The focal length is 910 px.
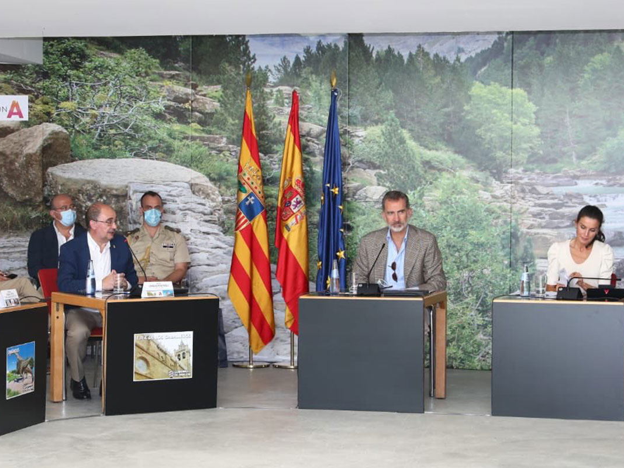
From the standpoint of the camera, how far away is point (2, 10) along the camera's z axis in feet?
22.7

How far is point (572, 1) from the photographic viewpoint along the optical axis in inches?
257

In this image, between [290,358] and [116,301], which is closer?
[116,301]

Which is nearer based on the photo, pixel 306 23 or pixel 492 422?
pixel 492 422

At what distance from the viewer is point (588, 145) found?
7.79 meters

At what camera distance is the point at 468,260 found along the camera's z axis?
26.2 ft

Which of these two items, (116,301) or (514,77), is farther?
(514,77)

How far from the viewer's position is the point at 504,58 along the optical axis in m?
7.88

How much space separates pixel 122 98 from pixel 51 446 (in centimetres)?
422

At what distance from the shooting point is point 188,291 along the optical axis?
6257mm

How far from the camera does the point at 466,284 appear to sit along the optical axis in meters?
7.97

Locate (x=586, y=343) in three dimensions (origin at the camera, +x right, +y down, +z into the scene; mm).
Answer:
(1701, 675, 5610)

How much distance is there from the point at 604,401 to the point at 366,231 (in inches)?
120

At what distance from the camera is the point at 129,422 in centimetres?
558

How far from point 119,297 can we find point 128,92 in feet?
10.3

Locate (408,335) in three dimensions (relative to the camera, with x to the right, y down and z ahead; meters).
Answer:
(0.62, 0.65, 5.83)

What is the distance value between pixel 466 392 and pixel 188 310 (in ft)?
7.22

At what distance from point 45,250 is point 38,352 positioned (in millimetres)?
2610

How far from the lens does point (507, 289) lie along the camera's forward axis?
7.91 meters

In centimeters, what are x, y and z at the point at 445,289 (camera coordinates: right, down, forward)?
(98, 40, 666)

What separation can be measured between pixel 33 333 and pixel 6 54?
3.67 metres
